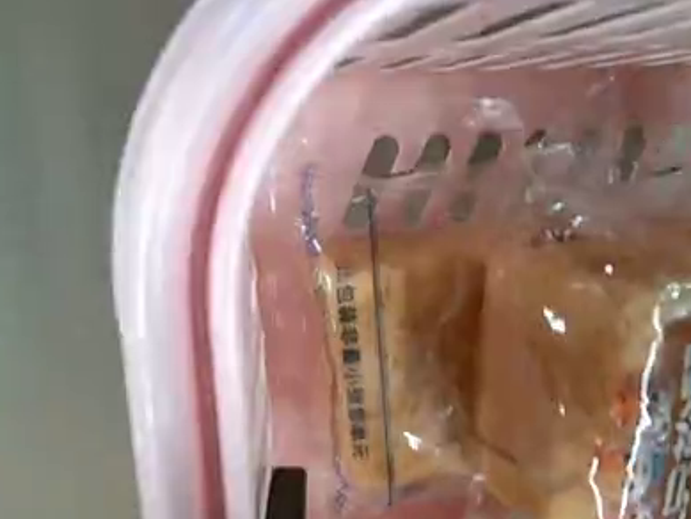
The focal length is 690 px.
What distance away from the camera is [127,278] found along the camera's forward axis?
0.074m

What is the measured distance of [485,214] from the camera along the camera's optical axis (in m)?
0.235

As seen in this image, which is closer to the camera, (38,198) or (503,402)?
(503,402)

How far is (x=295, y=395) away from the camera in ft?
0.768

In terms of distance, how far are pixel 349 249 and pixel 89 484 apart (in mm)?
233

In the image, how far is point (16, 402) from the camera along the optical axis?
352mm

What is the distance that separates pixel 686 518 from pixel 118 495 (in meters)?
0.278

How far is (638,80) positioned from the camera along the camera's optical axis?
225 mm

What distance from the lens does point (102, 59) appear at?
0.314m

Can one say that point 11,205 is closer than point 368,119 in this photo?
No

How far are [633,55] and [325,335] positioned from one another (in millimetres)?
124

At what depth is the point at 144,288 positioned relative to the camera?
0.243 feet

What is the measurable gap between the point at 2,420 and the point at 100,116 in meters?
0.170

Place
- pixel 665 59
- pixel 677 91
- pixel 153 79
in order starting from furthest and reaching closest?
1. pixel 677 91
2. pixel 665 59
3. pixel 153 79

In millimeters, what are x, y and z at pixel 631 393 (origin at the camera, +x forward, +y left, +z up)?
(200, -81, -38)

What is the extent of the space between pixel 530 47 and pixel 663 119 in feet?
0.332

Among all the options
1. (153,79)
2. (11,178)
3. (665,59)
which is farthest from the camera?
(11,178)

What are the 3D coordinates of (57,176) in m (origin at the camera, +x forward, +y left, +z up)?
(0.326, 0.140, 0.040)

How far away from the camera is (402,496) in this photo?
0.239 metres

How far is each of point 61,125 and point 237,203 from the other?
0.920 ft

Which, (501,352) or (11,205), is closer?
(501,352)

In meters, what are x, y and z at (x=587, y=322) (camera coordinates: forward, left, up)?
(0.208, -0.071, -0.019)

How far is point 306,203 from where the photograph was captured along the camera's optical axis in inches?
8.94
